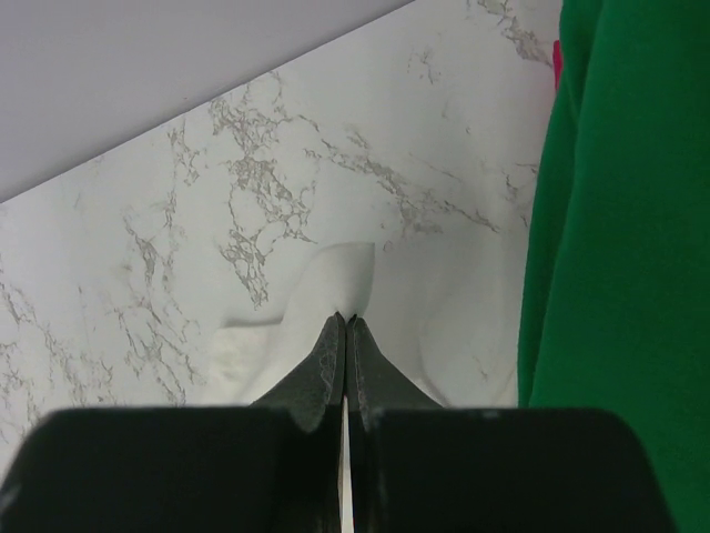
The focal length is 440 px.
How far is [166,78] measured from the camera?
10.03 inches

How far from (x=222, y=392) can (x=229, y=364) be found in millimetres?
19

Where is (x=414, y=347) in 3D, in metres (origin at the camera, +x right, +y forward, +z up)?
(0.033, 0.230, -0.042)

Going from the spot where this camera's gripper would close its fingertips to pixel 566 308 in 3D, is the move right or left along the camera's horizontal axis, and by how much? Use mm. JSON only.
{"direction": "right", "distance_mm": 66}

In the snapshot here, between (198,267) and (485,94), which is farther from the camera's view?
(198,267)

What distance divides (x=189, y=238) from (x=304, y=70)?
0.13 metres

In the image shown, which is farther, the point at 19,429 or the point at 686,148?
the point at 19,429

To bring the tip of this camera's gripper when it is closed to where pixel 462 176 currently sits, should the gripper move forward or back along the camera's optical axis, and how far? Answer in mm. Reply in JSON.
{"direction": "forward", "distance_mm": 74}

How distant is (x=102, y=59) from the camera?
22.7 centimetres

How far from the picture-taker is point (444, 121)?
0.744ft

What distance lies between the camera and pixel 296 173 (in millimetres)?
257

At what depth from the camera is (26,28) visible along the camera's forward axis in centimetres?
19.7

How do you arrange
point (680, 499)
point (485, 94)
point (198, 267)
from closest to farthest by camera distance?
point (680, 499), point (485, 94), point (198, 267)

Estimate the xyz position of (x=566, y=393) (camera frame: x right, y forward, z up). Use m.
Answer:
(0.068, 0.137, -0.040)

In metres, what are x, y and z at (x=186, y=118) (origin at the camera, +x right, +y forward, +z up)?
(-0.111, 0.288, 0.100)

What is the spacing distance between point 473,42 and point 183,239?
21.0 centimetres

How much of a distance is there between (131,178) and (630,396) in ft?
1.03

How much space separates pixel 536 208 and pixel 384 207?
0.10 meters

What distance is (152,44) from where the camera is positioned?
0.739ft

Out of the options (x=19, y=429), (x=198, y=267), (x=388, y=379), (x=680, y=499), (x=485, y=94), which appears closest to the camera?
(x=388, y=379)

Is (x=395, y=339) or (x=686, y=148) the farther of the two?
(x=395, y=339)

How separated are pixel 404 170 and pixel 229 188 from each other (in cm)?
11.4

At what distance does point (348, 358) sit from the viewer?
0.350ft

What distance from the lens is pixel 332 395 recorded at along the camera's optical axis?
8.3cm

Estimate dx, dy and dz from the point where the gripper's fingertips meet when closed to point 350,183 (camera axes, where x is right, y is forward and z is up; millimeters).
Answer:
(0, 96, 68)

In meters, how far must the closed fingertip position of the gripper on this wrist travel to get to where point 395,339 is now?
0.09

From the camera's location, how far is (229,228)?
274 millimetres
